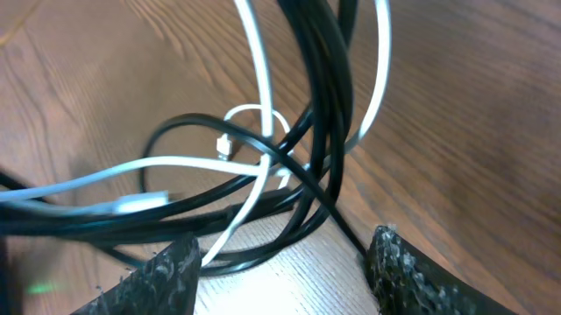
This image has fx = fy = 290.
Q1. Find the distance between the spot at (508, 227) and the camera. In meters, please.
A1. Roughly 0.191 m

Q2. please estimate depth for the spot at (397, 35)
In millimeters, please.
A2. Roughly 267 mm

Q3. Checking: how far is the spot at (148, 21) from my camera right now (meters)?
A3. Roughly 0.439 m

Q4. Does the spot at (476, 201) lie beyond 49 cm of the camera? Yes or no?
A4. No

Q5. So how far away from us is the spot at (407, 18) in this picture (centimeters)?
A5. Roughly 26.8 cm

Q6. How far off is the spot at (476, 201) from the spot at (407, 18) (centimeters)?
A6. Roughly 17.7 cm

